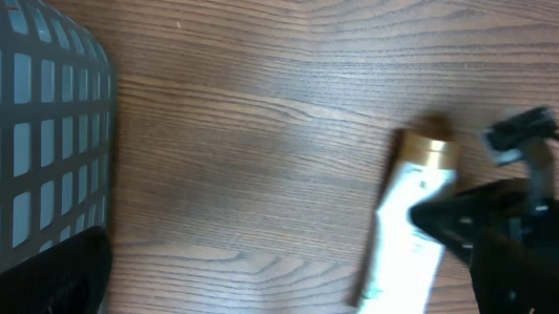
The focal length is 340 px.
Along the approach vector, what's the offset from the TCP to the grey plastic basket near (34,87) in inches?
3.9 inches
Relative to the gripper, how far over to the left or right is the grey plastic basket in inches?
left: 5.3 inches
